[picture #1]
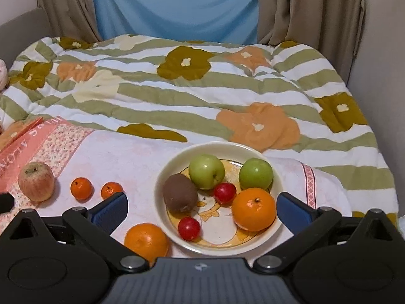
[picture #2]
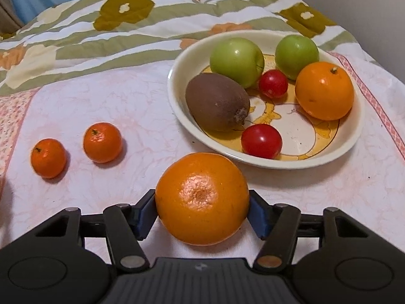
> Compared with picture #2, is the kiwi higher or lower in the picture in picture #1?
Lower
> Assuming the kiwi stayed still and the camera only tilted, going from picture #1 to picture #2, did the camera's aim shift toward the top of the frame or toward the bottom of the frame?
Toward the bottom of the frame
